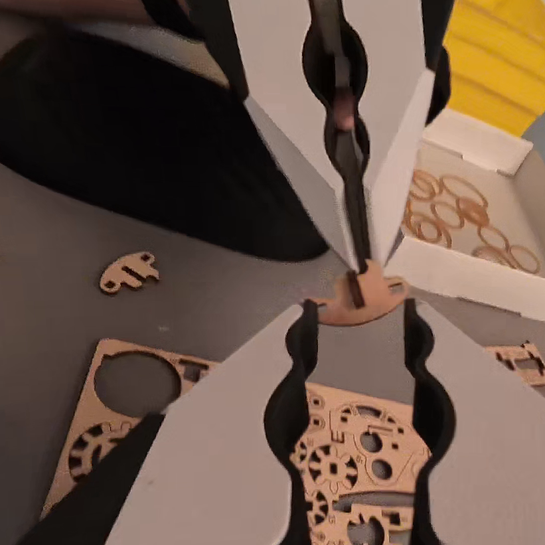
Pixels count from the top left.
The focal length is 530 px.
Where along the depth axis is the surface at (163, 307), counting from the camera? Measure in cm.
25.0
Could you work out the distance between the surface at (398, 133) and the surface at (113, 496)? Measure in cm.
12.9
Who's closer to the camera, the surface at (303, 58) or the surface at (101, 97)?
surface at (303, 58)
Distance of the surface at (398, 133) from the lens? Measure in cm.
16.6
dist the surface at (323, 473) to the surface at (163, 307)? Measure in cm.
10.2
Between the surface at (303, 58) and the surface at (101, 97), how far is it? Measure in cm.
16.0
